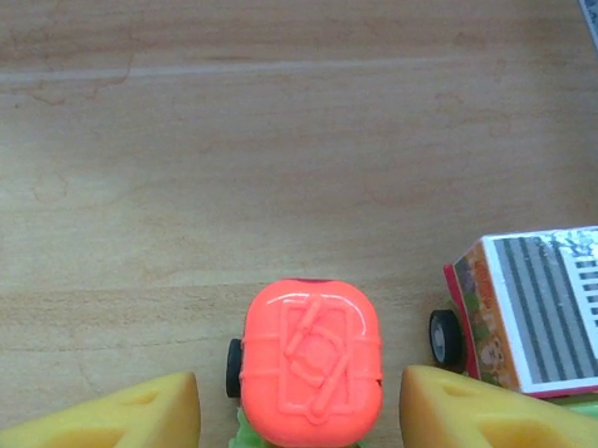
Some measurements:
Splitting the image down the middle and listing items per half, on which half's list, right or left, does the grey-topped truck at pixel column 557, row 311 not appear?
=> left
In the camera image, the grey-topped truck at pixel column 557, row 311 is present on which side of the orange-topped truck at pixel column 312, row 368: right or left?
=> right
